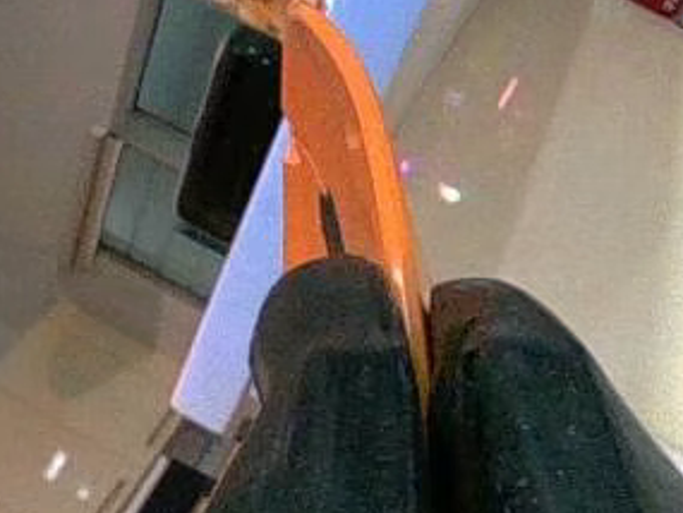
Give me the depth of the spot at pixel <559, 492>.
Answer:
2.5 inches.
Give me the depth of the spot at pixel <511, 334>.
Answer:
3.0 inches.
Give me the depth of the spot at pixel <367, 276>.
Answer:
3.5 inches.
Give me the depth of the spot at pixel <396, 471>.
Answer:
2.6 inches.
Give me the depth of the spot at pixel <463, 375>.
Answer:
3.0 inches.
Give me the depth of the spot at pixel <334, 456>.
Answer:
2.5 inches.
